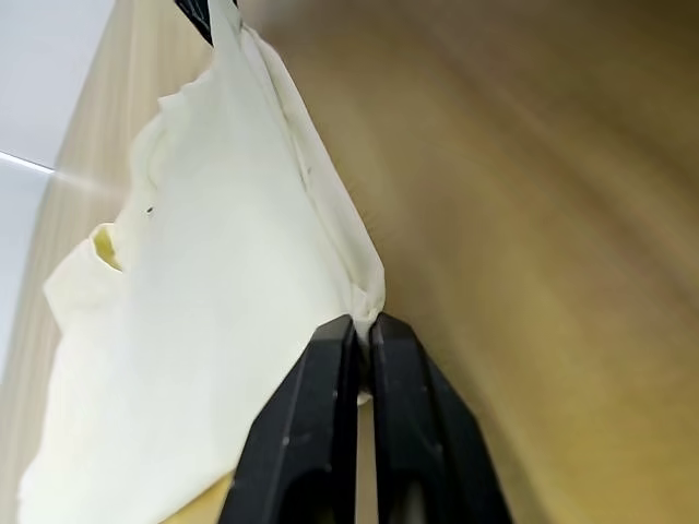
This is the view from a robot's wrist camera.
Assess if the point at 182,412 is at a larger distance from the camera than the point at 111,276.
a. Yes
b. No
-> b.
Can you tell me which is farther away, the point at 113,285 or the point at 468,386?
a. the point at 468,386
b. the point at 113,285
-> b.
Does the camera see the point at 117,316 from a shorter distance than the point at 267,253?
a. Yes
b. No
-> b.
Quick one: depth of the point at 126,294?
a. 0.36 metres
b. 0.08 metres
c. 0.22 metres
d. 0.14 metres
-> c.
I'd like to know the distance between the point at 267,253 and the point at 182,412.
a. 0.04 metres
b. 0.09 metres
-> b.
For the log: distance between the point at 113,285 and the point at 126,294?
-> 0.03 metres
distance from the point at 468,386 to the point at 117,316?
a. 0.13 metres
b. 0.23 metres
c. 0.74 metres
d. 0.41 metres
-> b.
